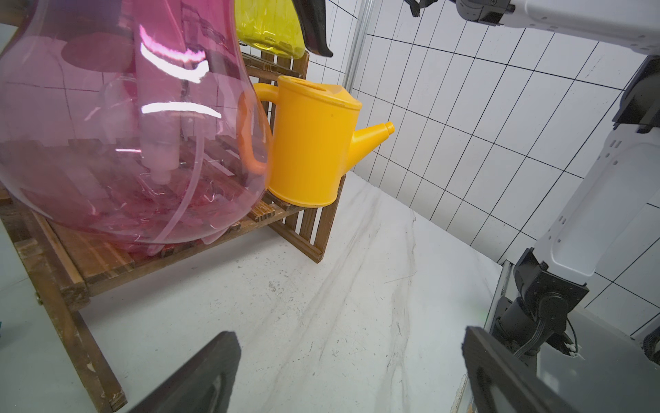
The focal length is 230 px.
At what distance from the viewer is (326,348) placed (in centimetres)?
29.4

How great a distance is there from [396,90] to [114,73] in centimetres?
74.2

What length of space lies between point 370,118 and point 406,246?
1.506ft

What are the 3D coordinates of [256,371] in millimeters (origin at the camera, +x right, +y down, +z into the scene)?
(-88, 168, 250)

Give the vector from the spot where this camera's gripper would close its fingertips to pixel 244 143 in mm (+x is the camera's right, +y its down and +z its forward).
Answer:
(-62, -90, 60)

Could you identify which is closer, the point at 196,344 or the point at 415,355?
the point at 196,344

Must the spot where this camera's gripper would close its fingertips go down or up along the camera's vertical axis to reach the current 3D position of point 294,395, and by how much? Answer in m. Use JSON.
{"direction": "down", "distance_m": 0.136}

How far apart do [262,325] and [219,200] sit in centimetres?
20.0

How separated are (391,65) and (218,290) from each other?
0.745 meters

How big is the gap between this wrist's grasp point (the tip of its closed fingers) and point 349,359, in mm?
236

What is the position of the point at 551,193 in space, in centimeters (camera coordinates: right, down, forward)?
(52.4, -3.0, 56.4)

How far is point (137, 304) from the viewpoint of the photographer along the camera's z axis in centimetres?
26.9

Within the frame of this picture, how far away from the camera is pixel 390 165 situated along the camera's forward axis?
2.609ft

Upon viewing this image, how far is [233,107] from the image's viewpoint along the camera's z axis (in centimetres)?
14.7

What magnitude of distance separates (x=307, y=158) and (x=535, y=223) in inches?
25.72

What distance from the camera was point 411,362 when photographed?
0.312 m

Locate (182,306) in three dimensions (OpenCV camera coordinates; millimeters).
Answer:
(-190, 114, 281)

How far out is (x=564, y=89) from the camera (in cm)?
51.6

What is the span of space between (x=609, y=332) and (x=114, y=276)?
85.0cm

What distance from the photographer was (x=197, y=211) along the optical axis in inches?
5.95

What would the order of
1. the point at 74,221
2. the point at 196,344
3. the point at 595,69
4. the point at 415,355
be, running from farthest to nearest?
the point at 595,69 > the point at 415,355 > the point at 196,344 > the point at 74,221

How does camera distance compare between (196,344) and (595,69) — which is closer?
(196,344)

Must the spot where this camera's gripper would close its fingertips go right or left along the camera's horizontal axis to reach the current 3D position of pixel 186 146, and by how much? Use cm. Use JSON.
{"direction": "left", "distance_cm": 9.0}

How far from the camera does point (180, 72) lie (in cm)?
12.6

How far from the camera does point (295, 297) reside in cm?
33.9

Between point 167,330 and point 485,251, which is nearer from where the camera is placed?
point 167,330

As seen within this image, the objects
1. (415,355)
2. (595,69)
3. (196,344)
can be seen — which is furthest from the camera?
(595,69)
